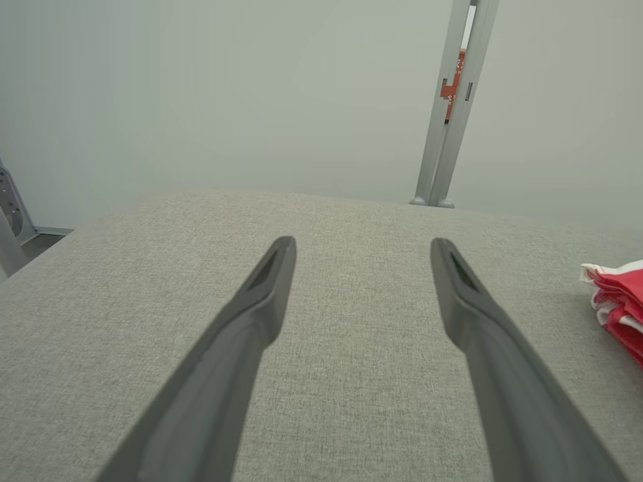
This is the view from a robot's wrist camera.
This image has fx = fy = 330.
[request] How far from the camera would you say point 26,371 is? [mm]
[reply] Roughly 220 millimeters from the viewpoint.
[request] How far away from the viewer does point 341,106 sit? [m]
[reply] Depth: 0.653 meters.
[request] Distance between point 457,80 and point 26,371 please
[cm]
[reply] Around 71.7 centimeters.
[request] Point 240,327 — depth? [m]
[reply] Maybe 0.074 meters.
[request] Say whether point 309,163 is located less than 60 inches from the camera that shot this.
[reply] Yes
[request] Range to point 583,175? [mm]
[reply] Estimated at 668 millimeters.
